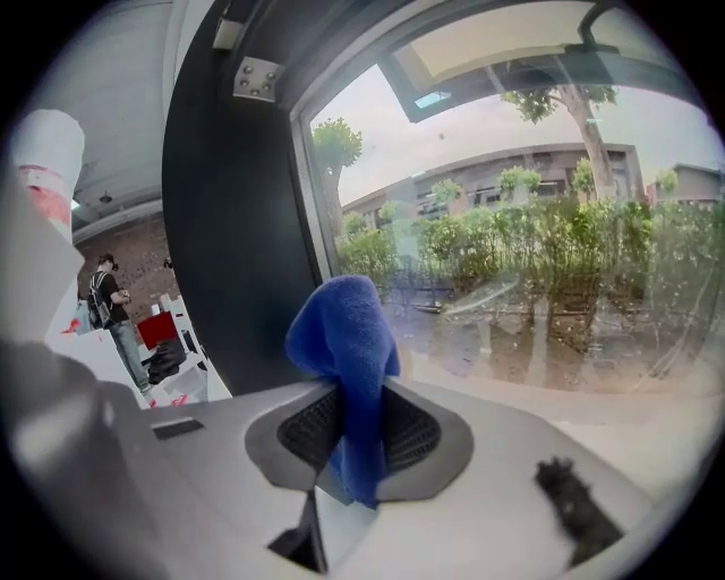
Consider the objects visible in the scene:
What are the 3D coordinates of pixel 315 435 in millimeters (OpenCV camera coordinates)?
(-25, 74, 70)

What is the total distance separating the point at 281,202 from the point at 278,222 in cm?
2.0

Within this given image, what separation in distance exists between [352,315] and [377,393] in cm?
4.6

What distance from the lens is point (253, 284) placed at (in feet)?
0.417

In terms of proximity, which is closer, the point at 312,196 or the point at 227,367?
the point at 227,367

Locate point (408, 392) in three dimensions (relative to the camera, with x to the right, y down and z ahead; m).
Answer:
(0.022, 0.050, 0.075)

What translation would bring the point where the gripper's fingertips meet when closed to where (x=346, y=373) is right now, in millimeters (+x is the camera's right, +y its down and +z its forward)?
(-3, -7, -17)

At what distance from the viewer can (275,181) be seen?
131 millimetres

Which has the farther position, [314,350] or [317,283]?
[317,283]

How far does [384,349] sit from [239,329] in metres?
0.116

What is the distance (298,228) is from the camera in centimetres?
15.0

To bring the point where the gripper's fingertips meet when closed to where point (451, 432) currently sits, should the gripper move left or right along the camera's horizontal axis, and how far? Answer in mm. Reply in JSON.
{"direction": "right", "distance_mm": 37}

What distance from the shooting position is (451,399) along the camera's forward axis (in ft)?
0.213

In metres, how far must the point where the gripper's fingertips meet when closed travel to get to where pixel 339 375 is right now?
0.016

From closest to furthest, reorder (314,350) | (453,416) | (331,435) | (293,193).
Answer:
(453,416)
(331,435)
(314,350)
(293,193)

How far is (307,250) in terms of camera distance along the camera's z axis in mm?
158

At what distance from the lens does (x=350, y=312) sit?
101 mm

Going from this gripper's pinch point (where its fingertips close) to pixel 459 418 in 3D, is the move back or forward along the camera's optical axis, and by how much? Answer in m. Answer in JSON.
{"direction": "back", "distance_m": 0.055}

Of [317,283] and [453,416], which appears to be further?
[317,283]

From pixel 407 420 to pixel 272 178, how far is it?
0.204m

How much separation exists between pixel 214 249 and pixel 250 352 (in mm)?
89

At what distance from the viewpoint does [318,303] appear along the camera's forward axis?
0.107 metres

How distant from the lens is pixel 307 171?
14.6 cm

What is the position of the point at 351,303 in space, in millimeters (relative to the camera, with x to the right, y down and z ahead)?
(-8, 8, 103)

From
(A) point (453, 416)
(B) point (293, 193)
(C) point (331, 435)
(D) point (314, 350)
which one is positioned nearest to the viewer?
(A) point (453, 416)

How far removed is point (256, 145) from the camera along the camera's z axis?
0.369 feet
